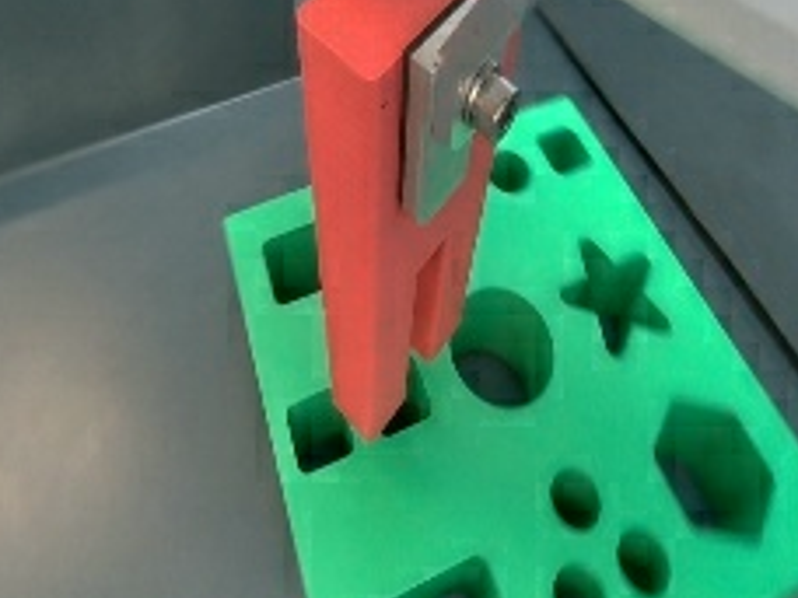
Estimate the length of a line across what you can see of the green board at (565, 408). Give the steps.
Real size: about 22.9 cm
Endpoints: (287, 509), (732, 349)
Size in pixels = sqrt((732 - 287)^2 + (509 - 349)^2) = 473 px
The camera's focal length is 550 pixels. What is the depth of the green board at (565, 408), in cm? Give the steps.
Distance = focal length * real size / size in pixels = 550 * 22.9 / 473 = 26.6 cm
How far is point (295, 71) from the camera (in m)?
0.440
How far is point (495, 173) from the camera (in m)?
0.347
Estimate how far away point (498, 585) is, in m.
0.225
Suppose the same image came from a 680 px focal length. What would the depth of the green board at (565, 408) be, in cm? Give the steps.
Distance = focal length * real size / size in pixels = 680 * 22.9 / 473 = 32.9 cm
